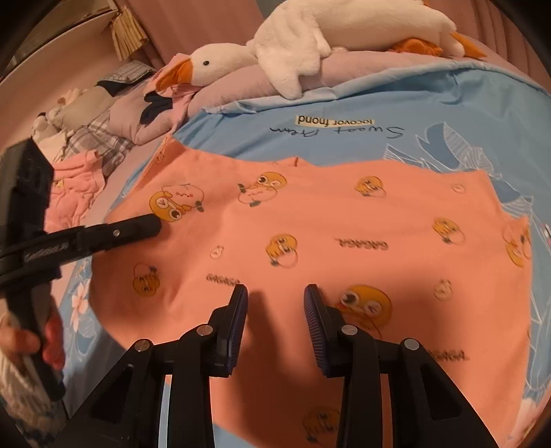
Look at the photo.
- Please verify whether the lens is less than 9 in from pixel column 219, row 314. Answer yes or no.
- Yes
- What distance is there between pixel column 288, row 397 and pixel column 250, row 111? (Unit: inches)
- ~17.3 in
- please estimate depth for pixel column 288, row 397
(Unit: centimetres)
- ~9.3 cm
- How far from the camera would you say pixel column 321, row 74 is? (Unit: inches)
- ~11.3 in
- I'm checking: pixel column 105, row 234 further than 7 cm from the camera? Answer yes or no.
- Yes
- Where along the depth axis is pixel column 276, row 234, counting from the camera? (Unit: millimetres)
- ~159 mm
